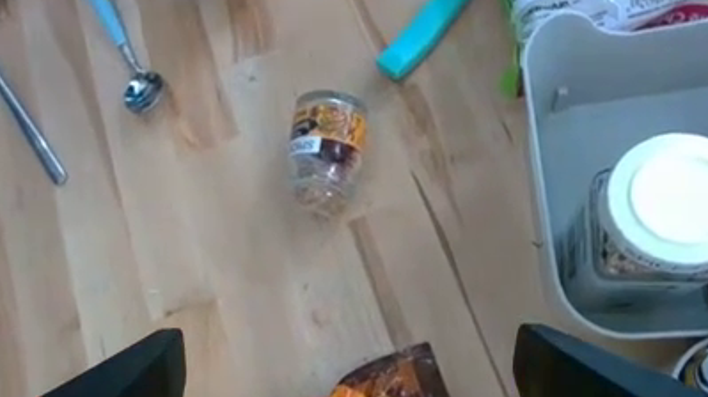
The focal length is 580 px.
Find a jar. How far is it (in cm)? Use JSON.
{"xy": [330, 119], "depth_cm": 30.1}
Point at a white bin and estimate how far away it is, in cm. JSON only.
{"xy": [705, 77], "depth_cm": 28.2}
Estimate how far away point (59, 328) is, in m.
0.361
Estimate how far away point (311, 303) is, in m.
0.323
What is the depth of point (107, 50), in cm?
40.2
